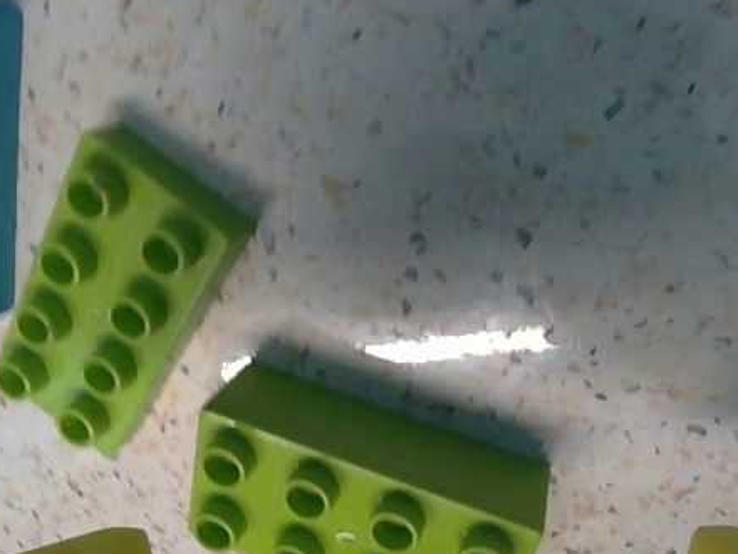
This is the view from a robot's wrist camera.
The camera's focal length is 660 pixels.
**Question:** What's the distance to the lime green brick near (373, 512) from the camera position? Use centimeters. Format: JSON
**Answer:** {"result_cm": 11.3}

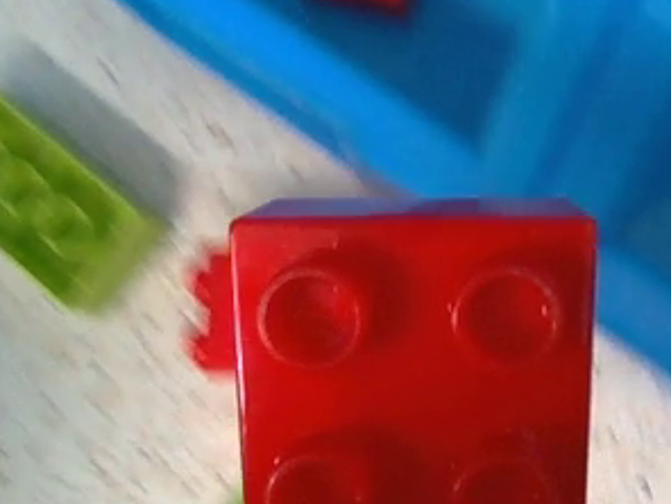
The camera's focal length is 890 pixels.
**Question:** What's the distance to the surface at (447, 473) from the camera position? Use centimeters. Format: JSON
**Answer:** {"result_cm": 7.6}

